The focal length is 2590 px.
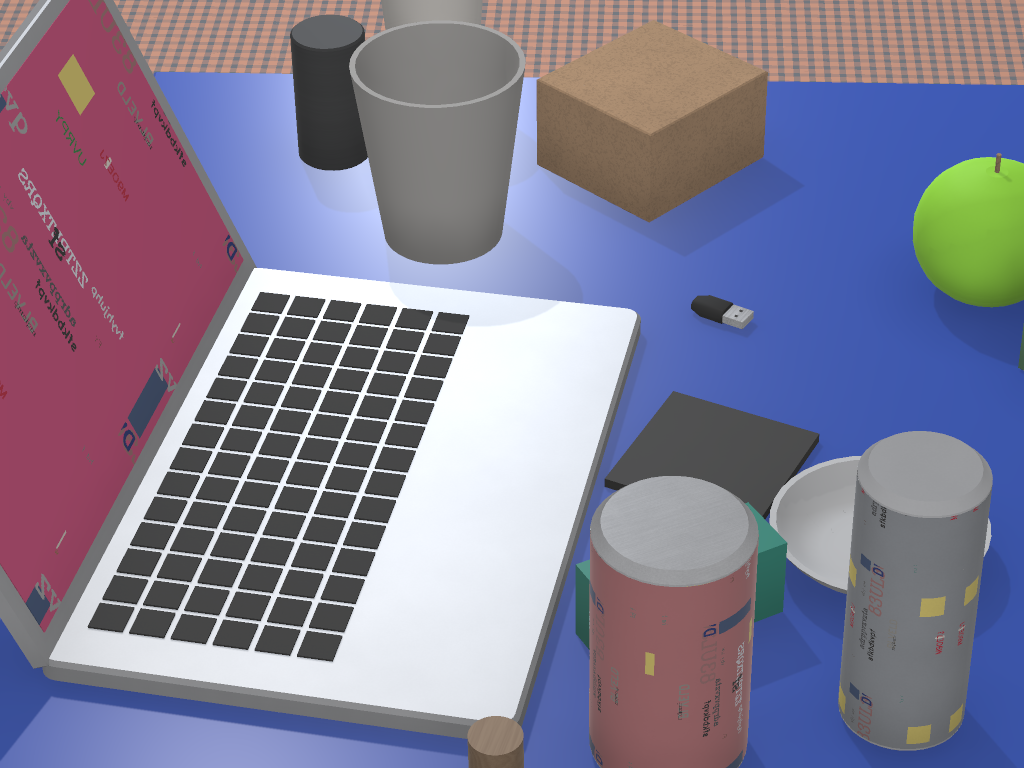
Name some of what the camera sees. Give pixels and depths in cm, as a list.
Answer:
- cup (439, 146): 132.6 cm
- cylinder (327, 92): 142.8 cm

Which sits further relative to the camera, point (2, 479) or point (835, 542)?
point (835, 542)

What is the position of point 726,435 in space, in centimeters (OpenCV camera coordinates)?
(10.3, 2.5, 125.0)

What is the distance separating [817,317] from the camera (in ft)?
4.387

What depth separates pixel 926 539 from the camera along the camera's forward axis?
1010 millimetres

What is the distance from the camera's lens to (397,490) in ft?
3.960

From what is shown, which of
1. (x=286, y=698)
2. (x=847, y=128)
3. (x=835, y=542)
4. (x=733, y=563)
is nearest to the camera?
(x=733, y=563)

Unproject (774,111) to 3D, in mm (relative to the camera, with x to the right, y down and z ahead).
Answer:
(152, -158, 1505)

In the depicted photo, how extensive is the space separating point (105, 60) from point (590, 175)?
296mm

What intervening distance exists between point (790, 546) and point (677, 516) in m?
0.167

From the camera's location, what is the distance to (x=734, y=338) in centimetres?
132.3

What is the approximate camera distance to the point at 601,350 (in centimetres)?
129.6

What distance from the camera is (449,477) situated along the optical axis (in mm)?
1216

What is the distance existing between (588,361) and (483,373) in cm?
5.3

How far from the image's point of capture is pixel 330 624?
44.60 inches

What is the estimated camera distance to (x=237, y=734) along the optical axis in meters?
1.097

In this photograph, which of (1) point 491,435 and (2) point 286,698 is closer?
(2) point 286,698

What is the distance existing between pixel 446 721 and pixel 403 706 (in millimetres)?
20
